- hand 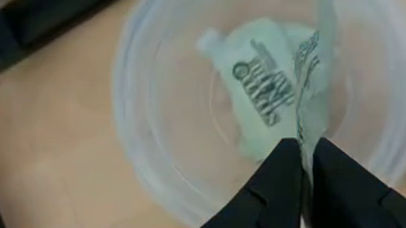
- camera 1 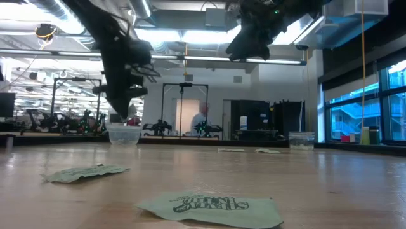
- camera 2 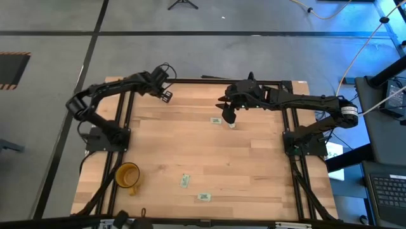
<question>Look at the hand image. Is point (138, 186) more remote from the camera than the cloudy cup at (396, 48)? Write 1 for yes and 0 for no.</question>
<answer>1</answer>
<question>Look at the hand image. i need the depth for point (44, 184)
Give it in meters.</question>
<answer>0.22 metres</answer>
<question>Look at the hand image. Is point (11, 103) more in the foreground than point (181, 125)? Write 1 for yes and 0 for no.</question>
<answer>0</answer>
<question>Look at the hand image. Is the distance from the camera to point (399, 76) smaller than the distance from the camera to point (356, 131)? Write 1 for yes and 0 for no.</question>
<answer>1</answer>
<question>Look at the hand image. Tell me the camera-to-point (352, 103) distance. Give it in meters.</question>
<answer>0.18 metres</answer>
